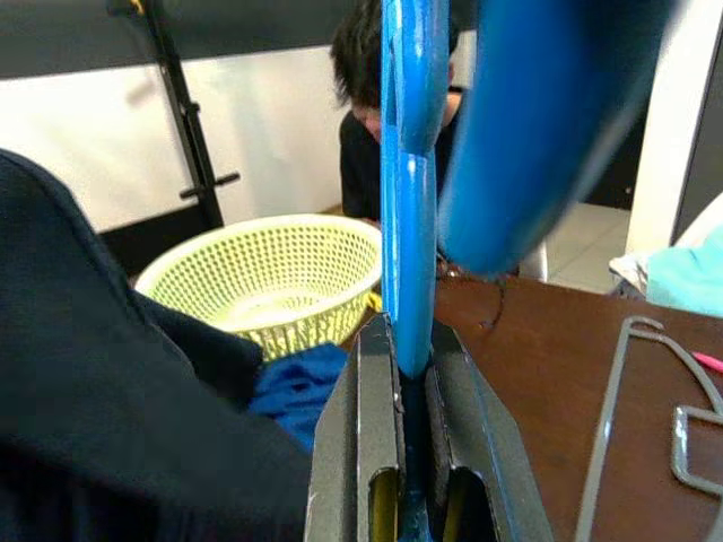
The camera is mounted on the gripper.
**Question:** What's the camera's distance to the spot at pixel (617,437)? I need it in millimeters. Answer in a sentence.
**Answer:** Measured from the camera, the spot at pixel (617,437) is 347 mm away.

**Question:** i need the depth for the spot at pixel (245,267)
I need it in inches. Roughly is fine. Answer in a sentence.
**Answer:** The estimated depth of the spot at pixel (245,267) from the camera is 26 in.

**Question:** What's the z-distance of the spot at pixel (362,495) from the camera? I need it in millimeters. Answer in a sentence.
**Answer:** Seen from the camera, the spot at pixel (362,495) lies at a depth of 60 mm.

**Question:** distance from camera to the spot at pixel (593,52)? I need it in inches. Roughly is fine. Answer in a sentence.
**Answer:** The spot at pixel (593,52) lies at roughly 3 in from the camera.

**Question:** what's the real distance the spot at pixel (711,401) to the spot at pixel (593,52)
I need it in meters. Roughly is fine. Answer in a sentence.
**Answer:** The spot at pixel (593,52) lies at a distance from the spot at pixel (711,401) of about 0.42 m.

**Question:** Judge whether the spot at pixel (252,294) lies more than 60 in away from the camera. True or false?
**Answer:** false

